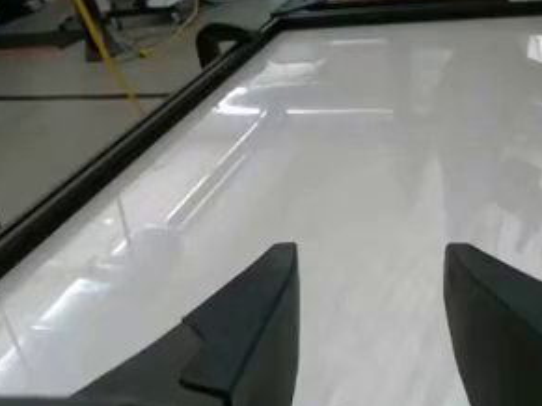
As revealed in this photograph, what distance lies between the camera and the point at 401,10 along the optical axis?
2.430ft

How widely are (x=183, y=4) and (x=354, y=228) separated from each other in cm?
447.1

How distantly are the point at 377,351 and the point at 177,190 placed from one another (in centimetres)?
23.7

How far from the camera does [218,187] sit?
0.473m

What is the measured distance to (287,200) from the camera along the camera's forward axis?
0.435m

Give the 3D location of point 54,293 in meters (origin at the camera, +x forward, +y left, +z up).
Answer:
(0.397, 0.136, -0.057)

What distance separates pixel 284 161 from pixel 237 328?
41.7 cm

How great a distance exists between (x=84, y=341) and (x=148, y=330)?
0.036 meters

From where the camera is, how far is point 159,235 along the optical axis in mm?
431

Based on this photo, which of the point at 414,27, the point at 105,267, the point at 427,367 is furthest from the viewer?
the point at 414,27

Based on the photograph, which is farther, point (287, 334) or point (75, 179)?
point (75, 179)

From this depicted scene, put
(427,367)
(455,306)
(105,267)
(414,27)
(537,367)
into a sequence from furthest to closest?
(414,27), (105,267), (427,367), (455,306), (537,367)

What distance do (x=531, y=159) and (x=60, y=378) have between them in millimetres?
330

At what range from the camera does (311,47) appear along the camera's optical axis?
2.379 feet

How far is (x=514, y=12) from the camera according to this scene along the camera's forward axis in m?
0.676

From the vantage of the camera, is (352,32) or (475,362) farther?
(352,32)

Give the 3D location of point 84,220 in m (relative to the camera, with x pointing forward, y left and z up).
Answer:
(0.472, 0.140, -0.013)

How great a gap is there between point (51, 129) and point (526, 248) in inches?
120.70

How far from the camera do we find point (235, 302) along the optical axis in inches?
3.18

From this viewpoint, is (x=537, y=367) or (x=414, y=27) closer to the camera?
(x=537, y=367)

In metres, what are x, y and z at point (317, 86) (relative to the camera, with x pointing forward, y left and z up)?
(0.612, -0.048, 0.120)

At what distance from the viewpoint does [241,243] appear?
1.315 feet

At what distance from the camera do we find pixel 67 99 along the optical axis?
3.473 m
